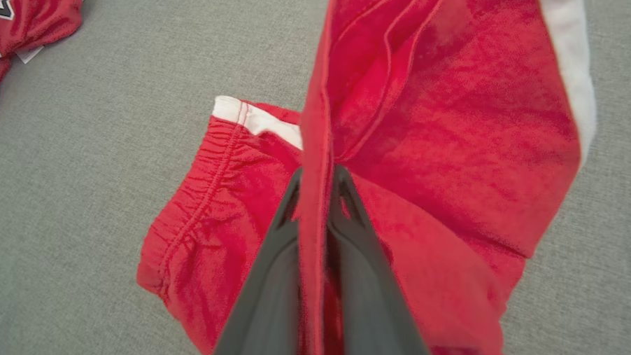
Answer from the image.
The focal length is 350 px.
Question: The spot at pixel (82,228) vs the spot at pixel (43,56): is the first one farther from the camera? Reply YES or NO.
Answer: NO

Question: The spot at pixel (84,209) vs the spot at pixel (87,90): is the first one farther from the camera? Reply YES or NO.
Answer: NO

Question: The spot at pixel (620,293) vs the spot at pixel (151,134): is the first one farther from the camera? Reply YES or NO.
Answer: NO

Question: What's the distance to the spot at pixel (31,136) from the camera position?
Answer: 29 centimetres

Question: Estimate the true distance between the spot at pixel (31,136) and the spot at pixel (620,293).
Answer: 42 centimetres

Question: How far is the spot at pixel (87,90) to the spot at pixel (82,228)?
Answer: 13 centimetres

